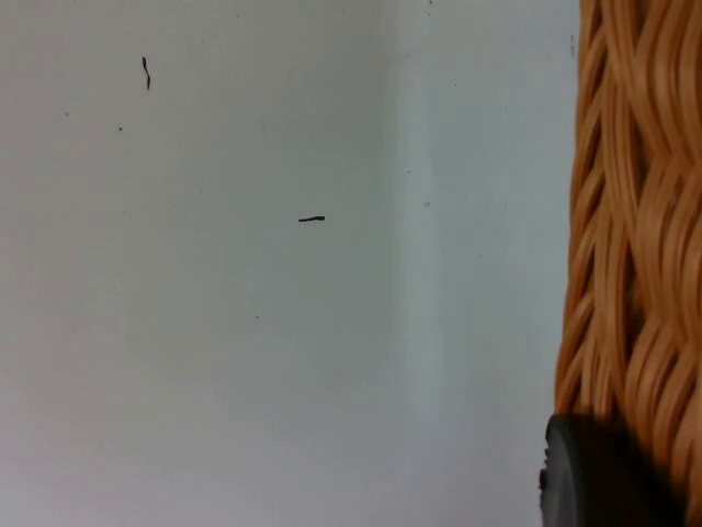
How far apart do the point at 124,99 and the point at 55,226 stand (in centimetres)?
6.4

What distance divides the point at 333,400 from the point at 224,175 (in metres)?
0.134

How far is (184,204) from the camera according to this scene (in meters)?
0.319

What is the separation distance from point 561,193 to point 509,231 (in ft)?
0.136

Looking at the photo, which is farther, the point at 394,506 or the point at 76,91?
the point at 394,506

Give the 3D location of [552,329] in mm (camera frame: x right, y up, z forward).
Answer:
(122, -34, 418)

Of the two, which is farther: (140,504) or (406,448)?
(406,448)

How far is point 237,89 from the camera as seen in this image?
12.60 inches

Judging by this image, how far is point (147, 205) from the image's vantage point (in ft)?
1.024

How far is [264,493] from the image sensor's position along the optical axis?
35.8 centimetres

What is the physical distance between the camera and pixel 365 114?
34.7 centimetres

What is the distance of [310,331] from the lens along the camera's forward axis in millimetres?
354

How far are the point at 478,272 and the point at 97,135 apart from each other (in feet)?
0.706

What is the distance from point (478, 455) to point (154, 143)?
25.8cm

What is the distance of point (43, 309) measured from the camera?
0.989ft

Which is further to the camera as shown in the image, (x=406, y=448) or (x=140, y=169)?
(x=406, y=448)

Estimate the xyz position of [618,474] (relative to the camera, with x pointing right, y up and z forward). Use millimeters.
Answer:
(46, -35, 119)

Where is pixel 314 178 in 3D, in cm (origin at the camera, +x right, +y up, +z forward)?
(-2.1, 4.9, 34.2)

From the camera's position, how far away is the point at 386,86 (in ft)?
1.145

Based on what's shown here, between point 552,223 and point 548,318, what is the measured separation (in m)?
0.059

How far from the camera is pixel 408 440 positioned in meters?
0.389
